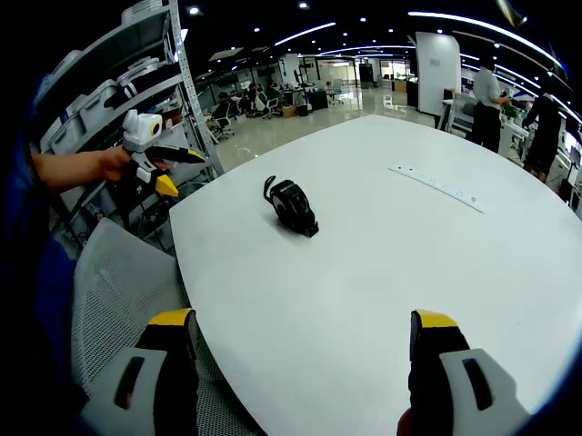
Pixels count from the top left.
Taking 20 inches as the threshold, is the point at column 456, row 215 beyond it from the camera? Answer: no
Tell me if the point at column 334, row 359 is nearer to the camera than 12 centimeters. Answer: no
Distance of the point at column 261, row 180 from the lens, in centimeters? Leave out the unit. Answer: 55.0
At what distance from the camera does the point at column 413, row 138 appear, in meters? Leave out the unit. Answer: 0.630
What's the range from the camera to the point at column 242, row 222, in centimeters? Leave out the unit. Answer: 42.2
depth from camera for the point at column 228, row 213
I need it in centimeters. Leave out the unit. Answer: 46.1
